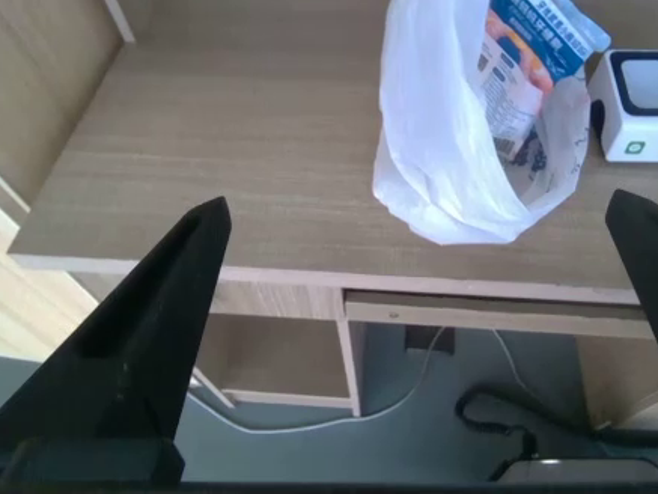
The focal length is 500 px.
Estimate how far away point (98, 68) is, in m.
0.596
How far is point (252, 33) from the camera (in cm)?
63.3
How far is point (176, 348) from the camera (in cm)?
9.6
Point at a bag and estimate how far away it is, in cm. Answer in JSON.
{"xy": [469, 199], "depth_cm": 39.0}
